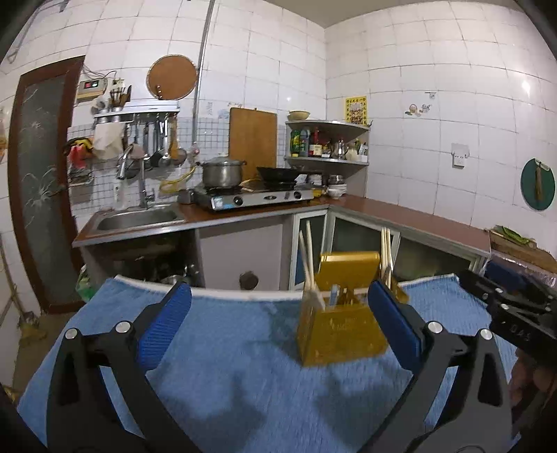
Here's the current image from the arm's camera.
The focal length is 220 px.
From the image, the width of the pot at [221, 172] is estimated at 23.0 cm.
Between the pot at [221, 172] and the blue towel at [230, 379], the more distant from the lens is the pot.
